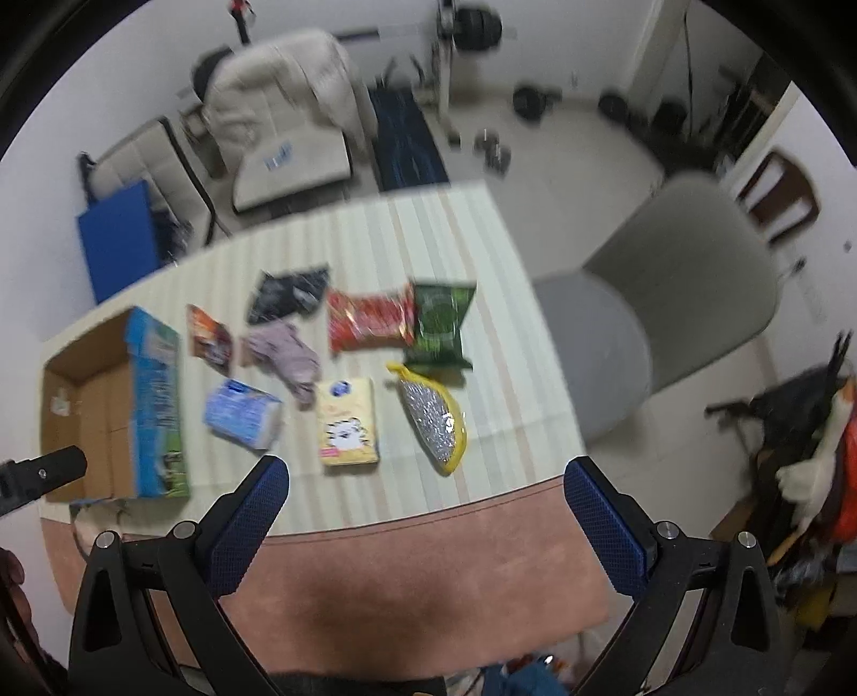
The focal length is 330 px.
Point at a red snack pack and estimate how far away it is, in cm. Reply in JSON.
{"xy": [370, 320], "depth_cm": 37.5}
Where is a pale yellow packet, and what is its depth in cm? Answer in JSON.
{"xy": [343, 402], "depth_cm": 34.3}
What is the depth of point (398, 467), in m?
0.34
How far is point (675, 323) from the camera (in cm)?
58.9
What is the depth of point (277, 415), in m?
0.36
